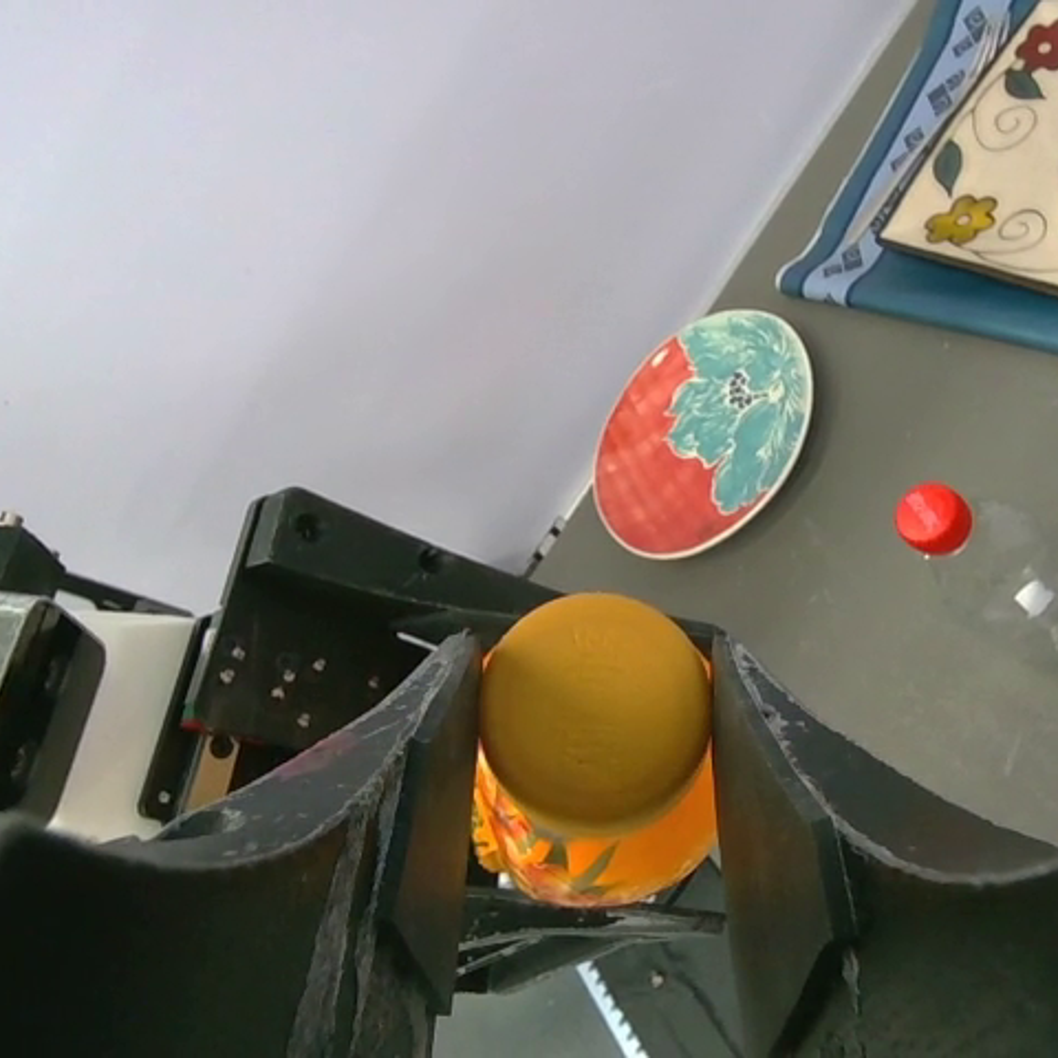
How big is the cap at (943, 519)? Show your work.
Physical size ~ 3.1 cm
Endpoints: (895, 519), (970, 519)
Size in pixels = 970 - 895 = 75 px
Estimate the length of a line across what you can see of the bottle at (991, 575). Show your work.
Physical size ~ 5.5 cm
Endpoints: (957, 616), (1035, 526)
Size in pixels = sqrt((1035 - 957)**2 + (616 - 526)**2) = 119 px
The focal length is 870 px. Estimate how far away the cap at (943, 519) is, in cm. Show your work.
Depth = focal length * physical size / size in pixels = 870 * 3.1 / 75 = 36.0 cm
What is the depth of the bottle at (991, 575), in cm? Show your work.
Depth = focal length * physical size / size in pixels = 870 * 5.5 / 119 = 40.2 cm
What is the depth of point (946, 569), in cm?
39.2
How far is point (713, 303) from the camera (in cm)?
78.0
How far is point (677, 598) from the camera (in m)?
0.67
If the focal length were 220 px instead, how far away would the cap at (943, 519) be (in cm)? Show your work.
Depth = focal length * physical size / size in pixels = 220 * 3.1 / 75 = 9.1 cm
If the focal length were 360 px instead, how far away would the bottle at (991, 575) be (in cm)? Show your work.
Depth = focal length * physical size / size in pixels = 360 * 5.5 / 119 = 16.6 cm
